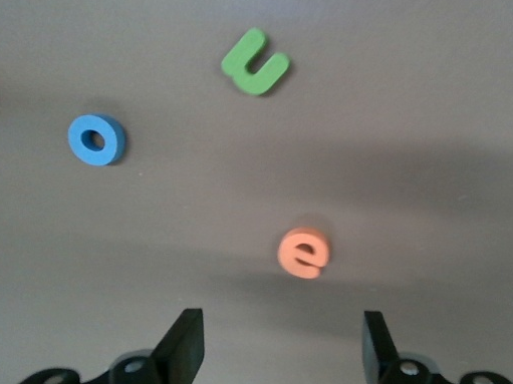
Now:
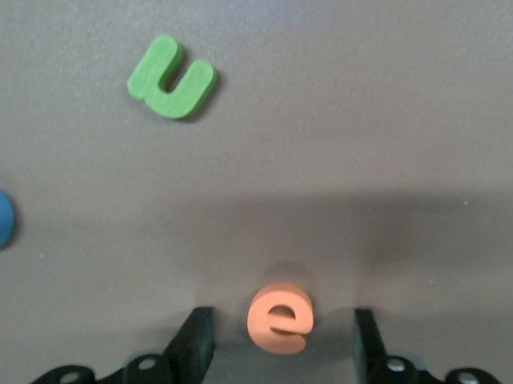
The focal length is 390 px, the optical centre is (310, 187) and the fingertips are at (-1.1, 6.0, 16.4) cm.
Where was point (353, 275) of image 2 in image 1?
[366, 224]
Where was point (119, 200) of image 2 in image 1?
[201, 145]
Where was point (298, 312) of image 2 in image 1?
[318, 251]
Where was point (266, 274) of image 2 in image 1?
[298, 218]
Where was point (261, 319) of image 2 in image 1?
[289, 250]
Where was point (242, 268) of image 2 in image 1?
[281, 209]
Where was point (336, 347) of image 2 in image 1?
[344, 280]
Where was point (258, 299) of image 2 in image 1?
[289, 236]
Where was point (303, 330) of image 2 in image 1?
[319, 264]
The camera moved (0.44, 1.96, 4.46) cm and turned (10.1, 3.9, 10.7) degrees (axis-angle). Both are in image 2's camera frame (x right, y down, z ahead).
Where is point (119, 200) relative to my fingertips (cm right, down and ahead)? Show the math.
Match in image 1: (201, 145)
Lens distortion: small
Corrected for the turn = (201, 145) rotated by (-10.1, -3.9, -10.7) degrees = (172, 237)
Disparity in x = 172 − 119 = 53 px
Pixels from centre = 172 − 310 = -138 px
Depth = (focal length × move right − pixels from centre × move ahead) / disparity = (390 × 0.44 − (-138) × 4.46) / 53 = (171.6 − (-615.48)) / 53 = 787.08 / 53 = 14.9 cm
Right of the camera = (x − centre x) × depth / focal length = (119 − 310) × 14.9 / 390 = -7.3 cm
Down from the camera = (y − centre y) × depth / focal length = (200 − 187) × 14.9 / 390 = 0.5 cm
Offset = (right, down, depth) − fingertips = (-7.3, 0.5, 14.9) − (-1.1, 6.0, 16.4) = (-6.2, -5.5, -1.5) cm
Is that point where the fingertips would close? no
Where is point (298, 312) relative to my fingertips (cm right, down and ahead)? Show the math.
Match in image 1: (318, 251)
Lens distortion: small
Corrected for the turn = (318, 251) rotated by (-10.1, -3.9, -10.7) degrees = (310, 324)
Disparity in x = 310 − 298 = 12 px
Pixels from centre = 310 − 310 = 0 px
Depth = (focal length × move right − pixels from centre × move ahead) / disparity = (390 × 0.44 − 0 × 4.46) / 12 = (171.6 − 0) / 12 = 171.6 / 12 = 14.3 cm
Right of the camera = (x − centre x) × depth / focal length = (298 − 310) × 14.3 / 390 = -0.4 cm
Down from the camera = (y − centre y) × depth / focal length = (312 − 187) × 14.3 / 390 = 4.6 cm
Offset = (right, down, depth) − fingertips = (-0.4, 4.6, 14.3) − (-1.1, 6.0, 16.4) = (0.7, -1.4, -2.1) cm
Is that point where the fingertips would close? maybe
